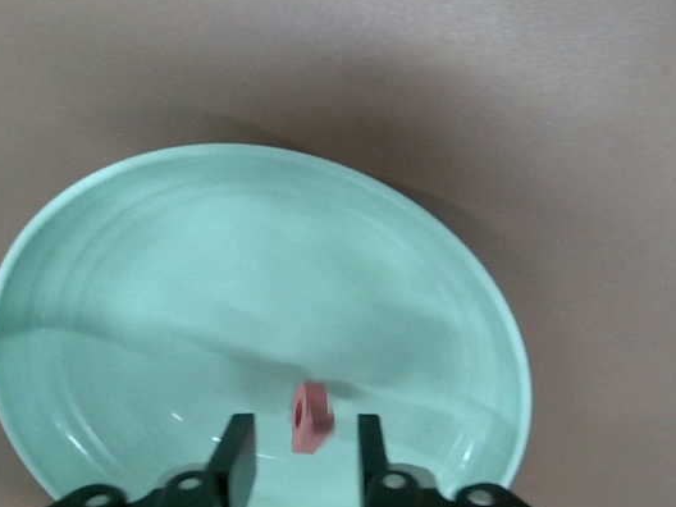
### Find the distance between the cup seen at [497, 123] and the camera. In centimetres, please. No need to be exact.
I can't find the cup in this picture.

### Estimate the distance between the camera and the green plate seen at [114, 275]. In centimetres, please. No need to be exact.
18 centimeters

